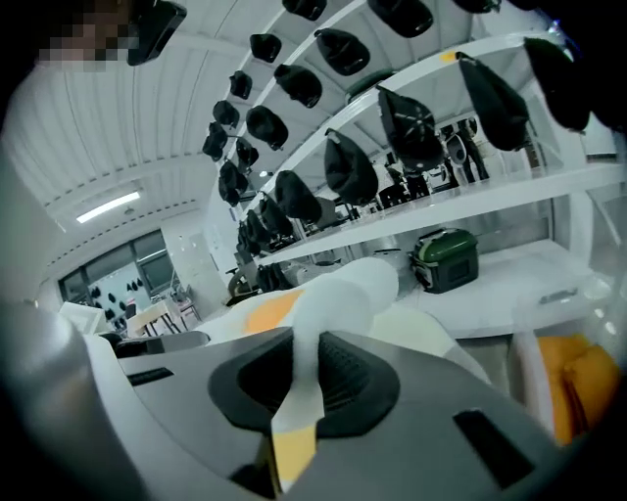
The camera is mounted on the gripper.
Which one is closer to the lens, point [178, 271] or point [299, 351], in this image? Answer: point [299, 351]
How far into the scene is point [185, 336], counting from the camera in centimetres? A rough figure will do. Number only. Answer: 11
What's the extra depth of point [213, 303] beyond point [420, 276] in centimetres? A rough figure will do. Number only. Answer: 217
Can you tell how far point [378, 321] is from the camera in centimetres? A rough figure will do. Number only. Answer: 45
